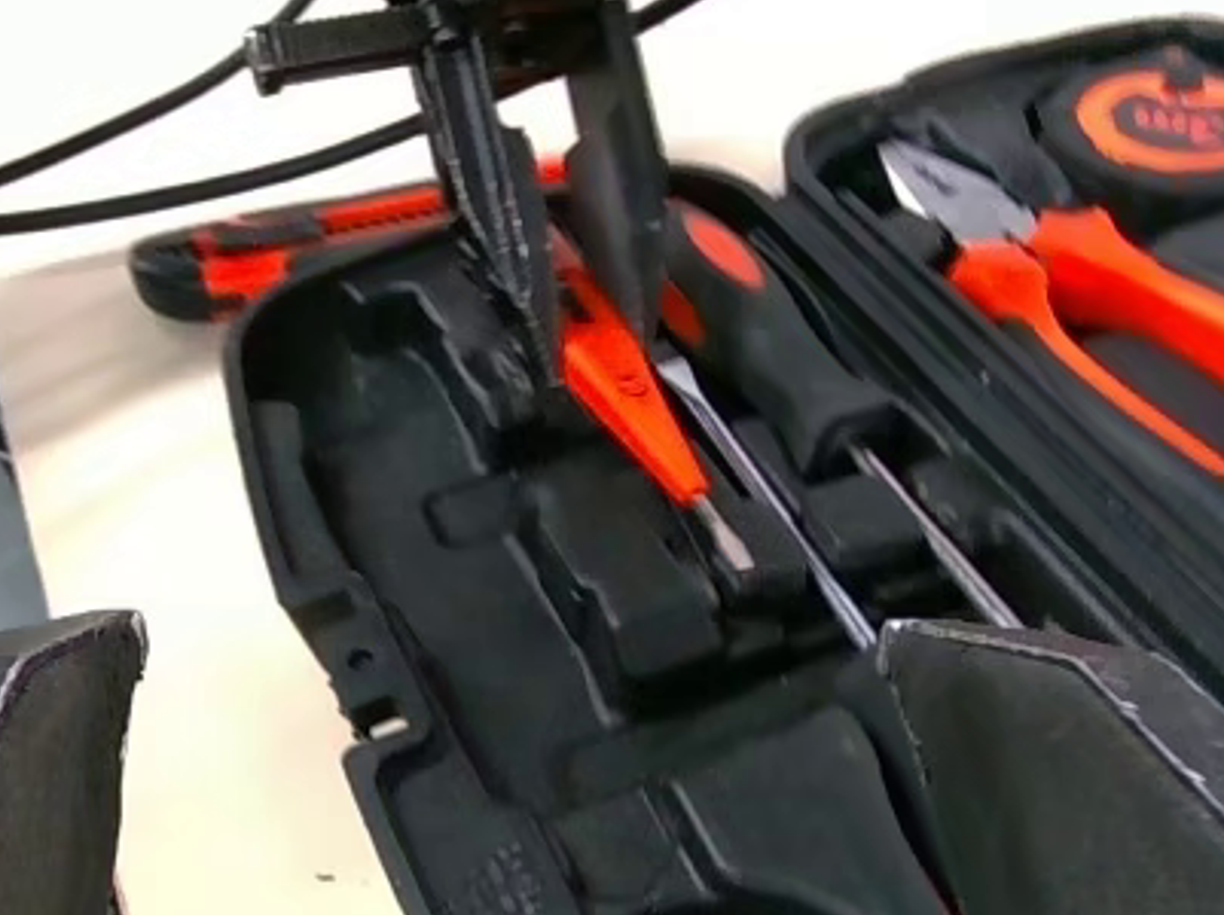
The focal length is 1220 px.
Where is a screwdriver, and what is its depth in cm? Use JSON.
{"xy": [737, 318], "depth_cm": 27.0}
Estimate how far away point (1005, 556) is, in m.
0.234
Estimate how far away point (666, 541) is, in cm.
24.2
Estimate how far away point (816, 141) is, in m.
0.314
